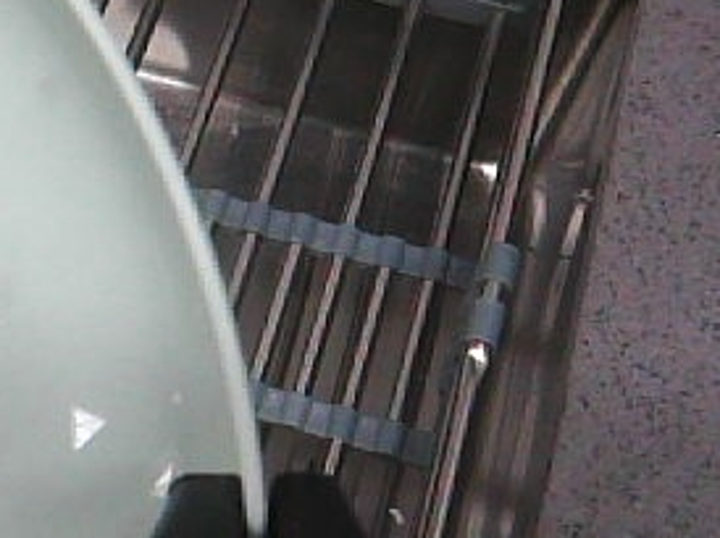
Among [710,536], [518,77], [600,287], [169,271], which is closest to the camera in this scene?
[169,271]

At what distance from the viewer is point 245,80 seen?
0.52 m

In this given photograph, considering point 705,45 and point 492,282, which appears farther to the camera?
point 705,45

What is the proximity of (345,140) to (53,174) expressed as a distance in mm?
365

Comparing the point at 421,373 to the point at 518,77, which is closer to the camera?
the point at 421,373

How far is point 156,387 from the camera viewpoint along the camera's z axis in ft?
0.48

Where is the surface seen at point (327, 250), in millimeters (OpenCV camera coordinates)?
(-12, -7, 481)

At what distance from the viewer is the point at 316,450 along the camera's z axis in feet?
1.51

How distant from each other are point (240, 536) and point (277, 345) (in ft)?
1.21

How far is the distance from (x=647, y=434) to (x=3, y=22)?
0.959 ft

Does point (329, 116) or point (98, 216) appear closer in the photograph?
point (98, 216)

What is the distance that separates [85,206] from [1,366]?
0.02 m

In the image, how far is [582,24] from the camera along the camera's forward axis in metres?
0.49

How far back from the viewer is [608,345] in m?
0.41

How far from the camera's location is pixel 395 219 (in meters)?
0.50

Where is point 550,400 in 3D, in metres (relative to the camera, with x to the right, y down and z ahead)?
(0.057, 0.040, 0.402)

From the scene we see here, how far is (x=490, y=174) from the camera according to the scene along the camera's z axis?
19.49 inches

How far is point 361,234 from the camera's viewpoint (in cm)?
48.6

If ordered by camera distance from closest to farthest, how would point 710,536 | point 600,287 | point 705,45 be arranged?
point 710,536 → point 600,287 → point 705,45

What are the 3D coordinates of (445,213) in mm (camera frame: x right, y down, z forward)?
(32, -21, 488)

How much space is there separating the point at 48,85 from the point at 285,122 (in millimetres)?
355

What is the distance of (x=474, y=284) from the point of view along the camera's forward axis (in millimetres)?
431

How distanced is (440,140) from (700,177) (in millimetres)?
112
